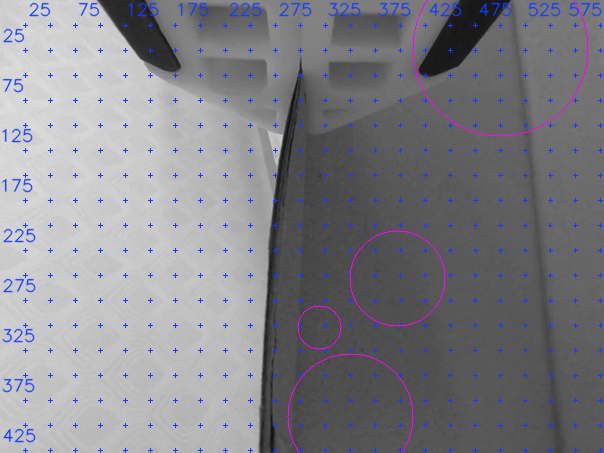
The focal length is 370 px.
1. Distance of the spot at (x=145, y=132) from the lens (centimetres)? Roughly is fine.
43 cm
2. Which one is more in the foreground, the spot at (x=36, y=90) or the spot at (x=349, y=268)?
the spot at (x=349, y=268)
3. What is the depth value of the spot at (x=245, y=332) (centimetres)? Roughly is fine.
37 cm
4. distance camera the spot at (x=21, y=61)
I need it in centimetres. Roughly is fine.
39 cm
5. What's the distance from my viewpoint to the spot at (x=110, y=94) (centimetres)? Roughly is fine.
43 cm
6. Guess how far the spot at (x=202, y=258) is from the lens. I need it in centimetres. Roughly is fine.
39 cm
